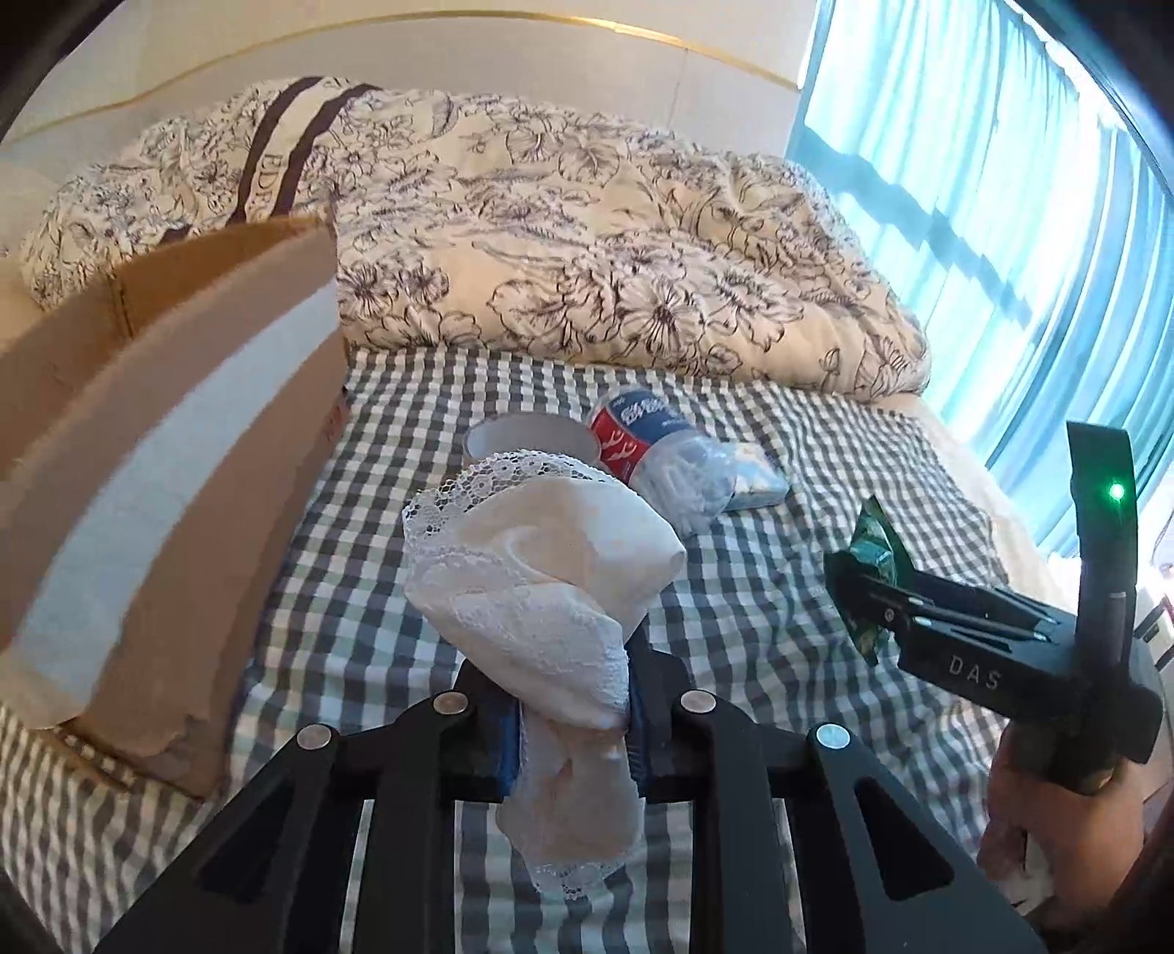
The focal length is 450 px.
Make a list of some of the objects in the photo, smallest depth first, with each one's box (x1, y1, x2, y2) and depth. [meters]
crumpled plastic bottle: [588, 385, 735, 539], 0.240 m
floral quilt: [21, 77, 930, 400], 0.427 m

